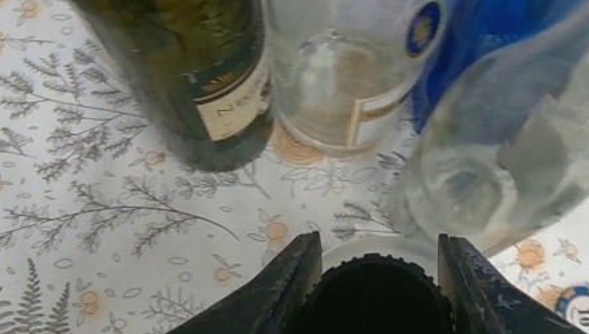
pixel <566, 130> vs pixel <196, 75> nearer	Pixel <566, 130>.
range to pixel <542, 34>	0.190 m.
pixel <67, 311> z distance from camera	0.368 m.
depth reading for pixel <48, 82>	0.415 m.
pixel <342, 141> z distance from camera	0.361 m.
